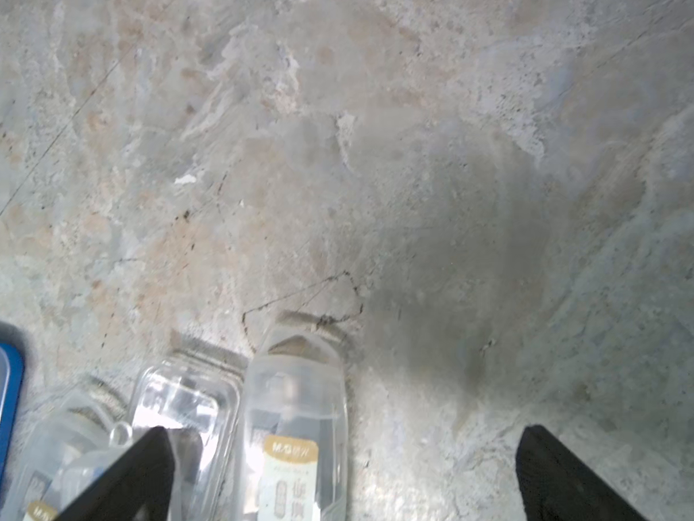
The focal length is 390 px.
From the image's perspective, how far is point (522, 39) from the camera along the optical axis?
0.542 feet

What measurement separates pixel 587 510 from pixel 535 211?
113 mm

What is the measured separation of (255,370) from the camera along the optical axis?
0.169 metres

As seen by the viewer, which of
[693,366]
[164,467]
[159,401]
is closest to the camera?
[164,467]

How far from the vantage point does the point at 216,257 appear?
18.4 cm

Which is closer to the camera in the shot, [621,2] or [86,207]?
[621,2]

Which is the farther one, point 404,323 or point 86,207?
point 86,207

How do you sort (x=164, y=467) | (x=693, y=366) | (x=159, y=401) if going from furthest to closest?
(x=159, y=401), (x=693, y=366), (x=164, y=467)

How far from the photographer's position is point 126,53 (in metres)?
0.194

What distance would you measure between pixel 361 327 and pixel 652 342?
0.114 meters

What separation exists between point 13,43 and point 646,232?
0.327 meters

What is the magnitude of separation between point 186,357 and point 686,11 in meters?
0.258

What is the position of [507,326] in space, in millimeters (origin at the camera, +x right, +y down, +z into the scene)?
(66, 25, 165)

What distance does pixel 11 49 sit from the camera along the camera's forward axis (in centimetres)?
20.5

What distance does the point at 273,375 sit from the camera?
0.166m

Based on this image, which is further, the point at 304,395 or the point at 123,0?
the point at 123,0

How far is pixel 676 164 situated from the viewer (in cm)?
15.6

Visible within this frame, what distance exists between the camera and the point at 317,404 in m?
0.162

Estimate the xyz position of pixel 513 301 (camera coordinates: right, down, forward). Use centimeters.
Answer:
(6.9, 1.5, 16.4)

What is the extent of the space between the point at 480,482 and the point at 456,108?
0.146 m

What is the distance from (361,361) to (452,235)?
65 mm

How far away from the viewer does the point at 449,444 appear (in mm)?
167

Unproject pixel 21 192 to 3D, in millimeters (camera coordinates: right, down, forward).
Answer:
(-175, -34, 201)
